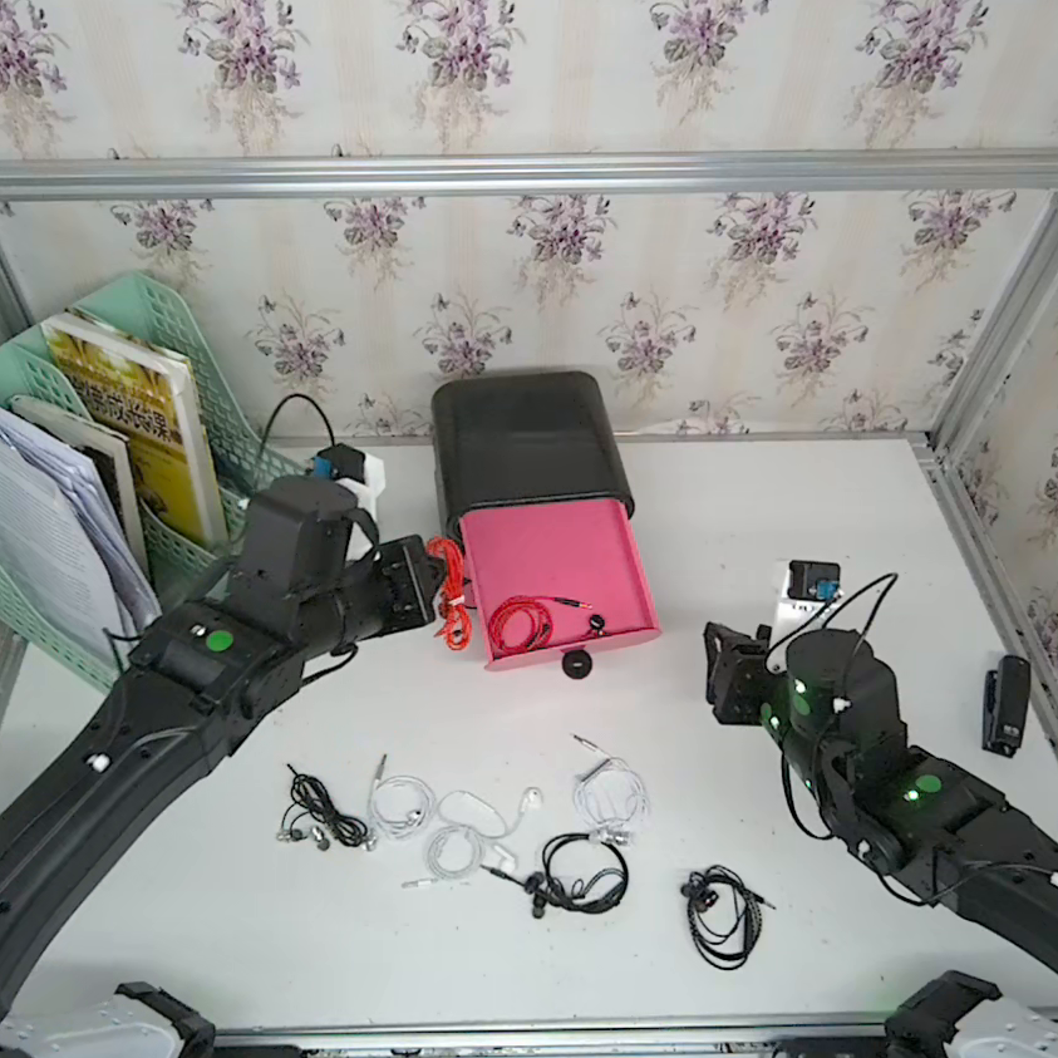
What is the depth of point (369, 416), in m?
1.241
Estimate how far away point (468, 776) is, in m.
0.930
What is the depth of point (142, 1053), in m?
0.605
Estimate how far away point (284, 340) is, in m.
1.157
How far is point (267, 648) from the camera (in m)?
0.539
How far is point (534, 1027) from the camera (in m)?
0.803
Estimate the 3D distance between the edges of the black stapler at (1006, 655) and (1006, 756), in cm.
10.4
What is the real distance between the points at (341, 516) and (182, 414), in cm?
43.8
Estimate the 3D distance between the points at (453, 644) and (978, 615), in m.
0.670
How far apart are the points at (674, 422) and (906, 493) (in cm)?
31.5
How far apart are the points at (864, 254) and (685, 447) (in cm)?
32.1
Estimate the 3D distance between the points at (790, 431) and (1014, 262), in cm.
33.1
